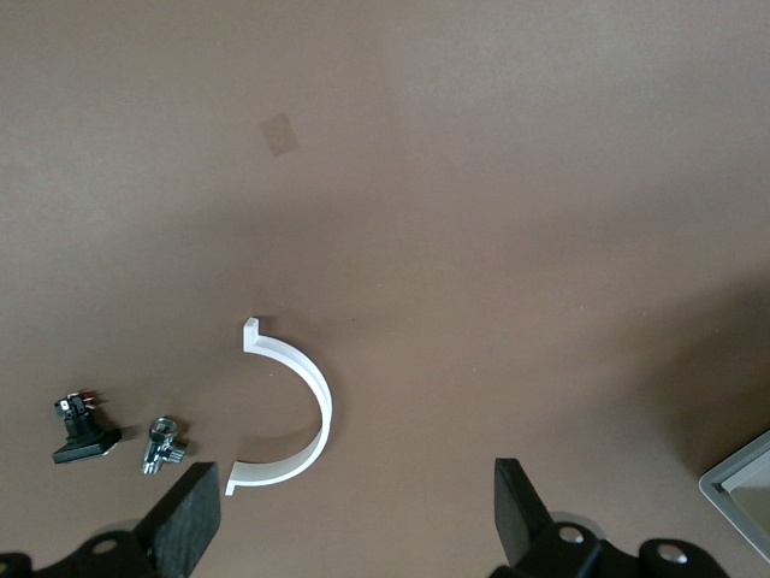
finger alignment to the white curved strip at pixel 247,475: 13.4 centimeters to the left / 14.7 centimeters down
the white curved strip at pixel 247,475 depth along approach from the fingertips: 29.5 centimeters
